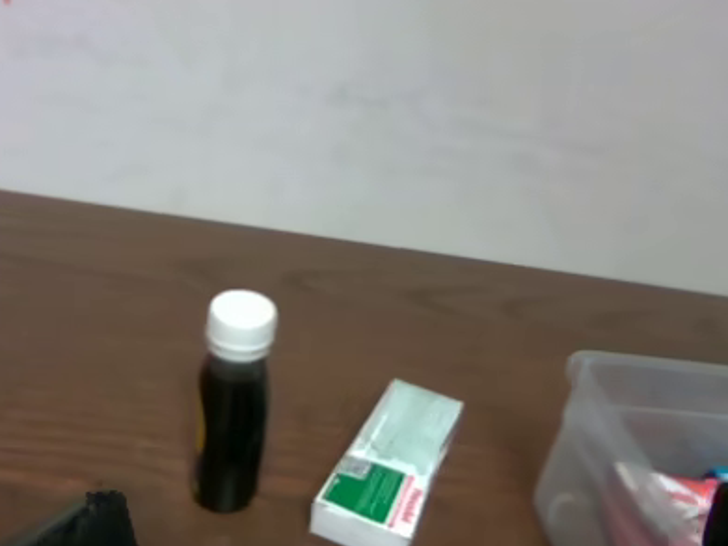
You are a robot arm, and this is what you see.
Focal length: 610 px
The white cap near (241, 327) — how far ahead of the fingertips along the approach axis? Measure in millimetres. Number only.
160
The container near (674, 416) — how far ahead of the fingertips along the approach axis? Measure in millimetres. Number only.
239
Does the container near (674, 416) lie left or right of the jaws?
right
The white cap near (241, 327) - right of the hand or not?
no
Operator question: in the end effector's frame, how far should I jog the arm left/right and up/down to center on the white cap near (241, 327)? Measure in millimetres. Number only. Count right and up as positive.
[-70, -52]
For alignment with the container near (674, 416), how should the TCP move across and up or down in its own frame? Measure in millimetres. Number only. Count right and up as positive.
[170, -159]
